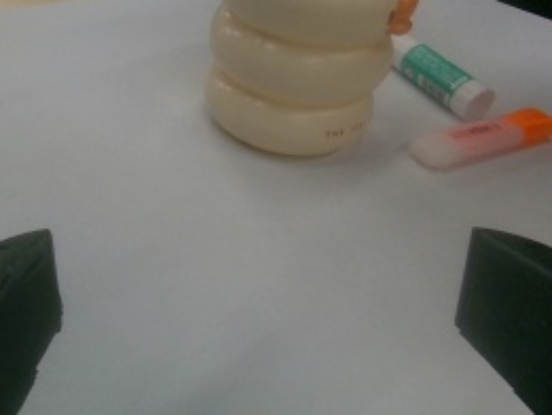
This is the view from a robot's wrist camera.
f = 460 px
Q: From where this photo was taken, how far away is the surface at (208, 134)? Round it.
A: Around 0.27 m.
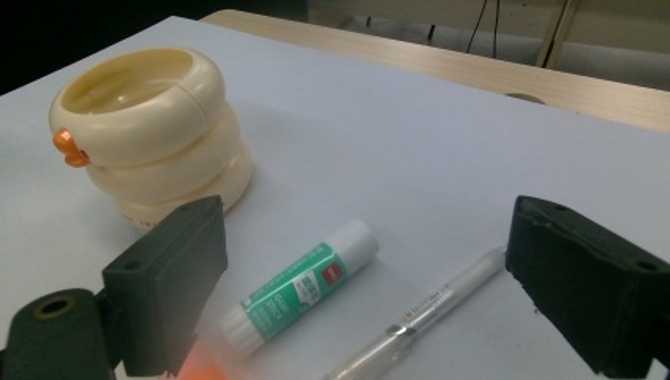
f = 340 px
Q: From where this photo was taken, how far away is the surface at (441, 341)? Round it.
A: Around 0.18 m.
